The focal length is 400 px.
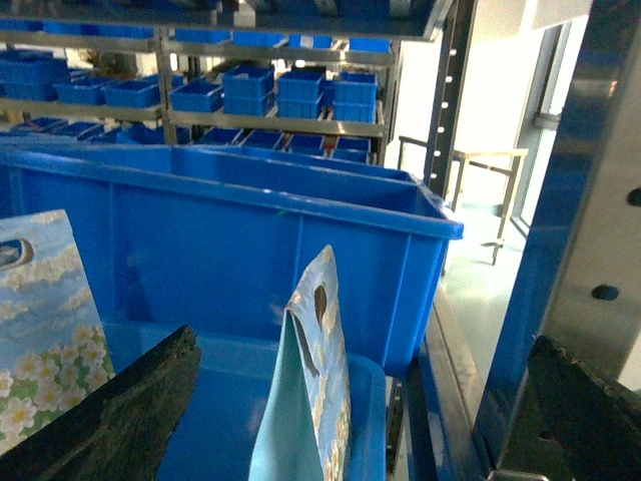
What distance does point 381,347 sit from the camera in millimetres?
396

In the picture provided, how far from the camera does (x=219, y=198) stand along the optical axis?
0.37m

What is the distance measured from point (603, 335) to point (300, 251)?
24.1cm

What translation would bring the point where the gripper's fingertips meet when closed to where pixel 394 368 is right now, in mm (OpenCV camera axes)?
(57, 96, 302)

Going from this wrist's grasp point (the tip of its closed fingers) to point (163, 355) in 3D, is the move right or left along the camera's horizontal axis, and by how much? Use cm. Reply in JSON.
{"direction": "left", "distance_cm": 4.4}

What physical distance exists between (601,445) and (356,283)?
0.999 feet

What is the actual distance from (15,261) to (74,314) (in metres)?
0.06

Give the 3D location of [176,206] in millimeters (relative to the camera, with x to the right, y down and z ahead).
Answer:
(-145, -41, 383)

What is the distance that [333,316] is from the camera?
27.2 cm

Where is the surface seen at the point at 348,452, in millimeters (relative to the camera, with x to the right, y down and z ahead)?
(14, 144, 285)

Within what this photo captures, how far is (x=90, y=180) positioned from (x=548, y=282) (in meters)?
0.40

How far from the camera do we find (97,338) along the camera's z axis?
1.093 feet

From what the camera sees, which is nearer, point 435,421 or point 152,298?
point 435,421

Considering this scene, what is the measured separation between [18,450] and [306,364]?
130 mm

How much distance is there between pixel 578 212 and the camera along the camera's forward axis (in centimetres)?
18.7

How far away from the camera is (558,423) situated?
0.293 feet

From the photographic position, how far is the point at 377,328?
391 mm

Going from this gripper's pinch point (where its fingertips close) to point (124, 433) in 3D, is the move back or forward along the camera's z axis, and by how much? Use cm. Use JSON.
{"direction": "back", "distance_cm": 3.1}

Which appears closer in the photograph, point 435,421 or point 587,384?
point 587,384

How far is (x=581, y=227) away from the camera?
0.617ft

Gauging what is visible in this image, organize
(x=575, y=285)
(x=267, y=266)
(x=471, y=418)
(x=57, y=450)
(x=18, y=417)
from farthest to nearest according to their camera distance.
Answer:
1. (x=267, y=266)
2. (x=471, y=418)
3. (x=18, y=417)
4. (x=575, y=285)
5. (x=57, y=450)

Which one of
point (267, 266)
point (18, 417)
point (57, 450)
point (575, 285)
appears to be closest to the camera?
point (57, 450)

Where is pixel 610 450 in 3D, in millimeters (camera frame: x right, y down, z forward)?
(53, 38, 75)

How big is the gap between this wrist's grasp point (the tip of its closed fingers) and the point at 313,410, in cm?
10.3

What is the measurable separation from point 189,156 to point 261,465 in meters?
0.66

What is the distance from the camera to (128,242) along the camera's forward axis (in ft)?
1.32

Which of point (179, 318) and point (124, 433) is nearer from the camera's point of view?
point (124, 433)
